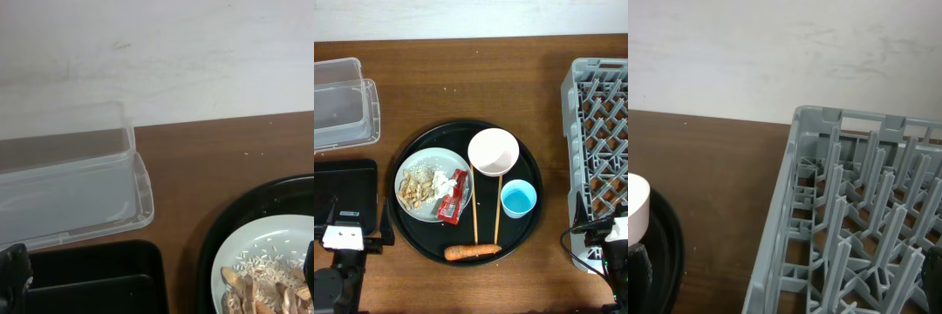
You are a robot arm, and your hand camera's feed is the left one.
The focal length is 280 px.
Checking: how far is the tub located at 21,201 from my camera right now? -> The camera is 12.1 in from the tub located at 21,201.
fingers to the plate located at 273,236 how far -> It's 9.2 in.
